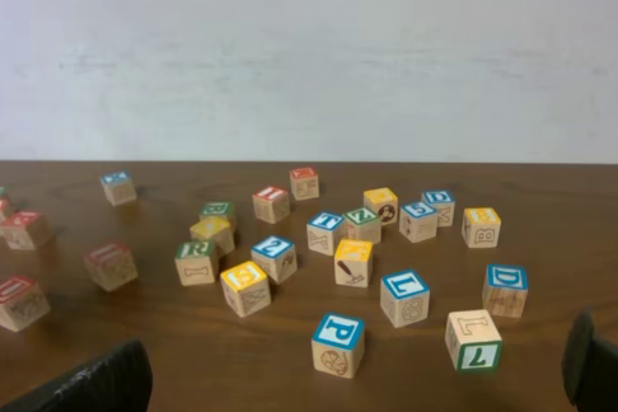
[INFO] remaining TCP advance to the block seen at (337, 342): 15.1 centimeters
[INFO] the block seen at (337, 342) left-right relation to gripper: Left
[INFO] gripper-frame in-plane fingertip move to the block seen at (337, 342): Left: 1.3 centimeters / down: 11.7 centimeters
